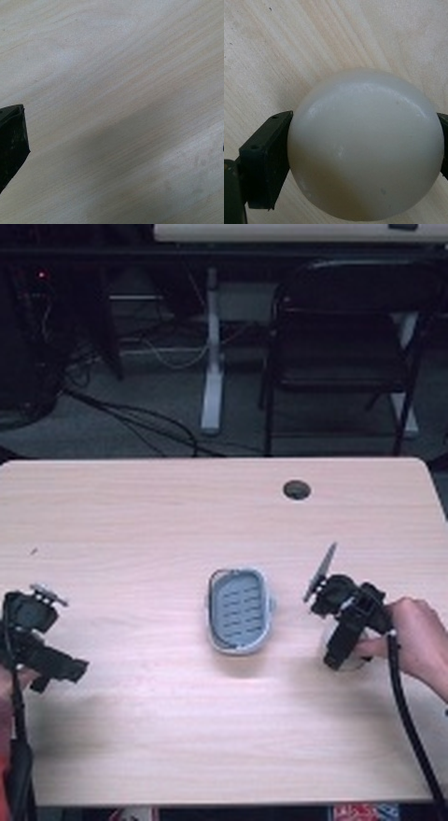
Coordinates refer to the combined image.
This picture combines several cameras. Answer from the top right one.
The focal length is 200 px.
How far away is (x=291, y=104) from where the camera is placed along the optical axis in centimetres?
11.2

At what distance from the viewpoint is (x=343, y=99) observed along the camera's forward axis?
0.245ft

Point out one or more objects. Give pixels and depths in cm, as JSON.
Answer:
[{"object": "smooth off-white ball", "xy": [365, 144], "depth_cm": 7.7}]

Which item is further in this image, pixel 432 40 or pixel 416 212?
pixel 416 212

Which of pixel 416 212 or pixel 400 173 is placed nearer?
pixel 400 173

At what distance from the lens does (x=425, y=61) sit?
10.6 cm

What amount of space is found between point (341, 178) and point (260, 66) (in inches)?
2.76

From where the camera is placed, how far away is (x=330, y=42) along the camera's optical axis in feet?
0.341

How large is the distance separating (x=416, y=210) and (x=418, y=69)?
0.089 metres

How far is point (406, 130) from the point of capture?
0.076 m

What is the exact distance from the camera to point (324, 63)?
0.349 feet

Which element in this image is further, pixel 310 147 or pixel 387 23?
pixel 387 23

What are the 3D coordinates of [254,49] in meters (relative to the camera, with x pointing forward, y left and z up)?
(0.105, 0.042, 0.032)

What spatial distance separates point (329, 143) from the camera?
0.078 metres

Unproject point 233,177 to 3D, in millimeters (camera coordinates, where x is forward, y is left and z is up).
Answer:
(61, 31, -20)

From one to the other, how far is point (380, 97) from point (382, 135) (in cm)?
1.4

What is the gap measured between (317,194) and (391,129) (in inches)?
1.62

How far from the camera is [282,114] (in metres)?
0.109
